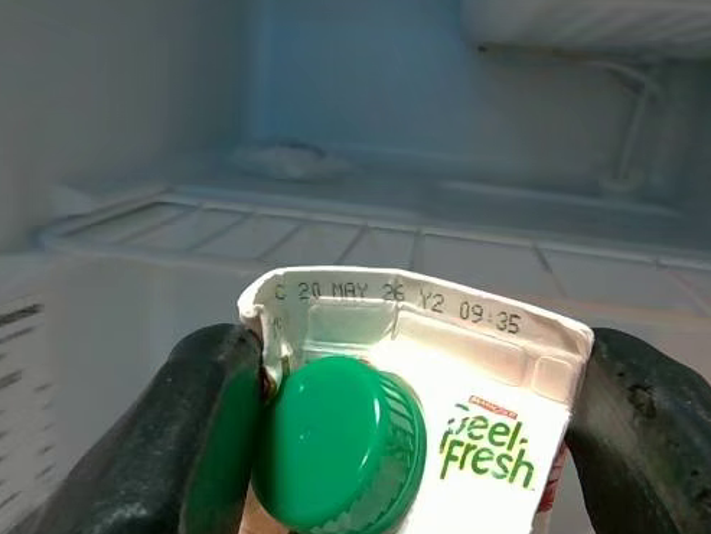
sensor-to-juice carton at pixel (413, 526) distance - 8.4 cm.
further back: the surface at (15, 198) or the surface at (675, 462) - The surface at (15, 198).
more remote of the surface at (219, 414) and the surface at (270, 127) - The surface at (270, 127).
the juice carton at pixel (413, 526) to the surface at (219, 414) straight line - 3.4 cm.
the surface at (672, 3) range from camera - 18.9 cm.
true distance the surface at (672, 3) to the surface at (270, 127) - 30.7 cm.
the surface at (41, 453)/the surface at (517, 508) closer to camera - The surface at (517, 508).
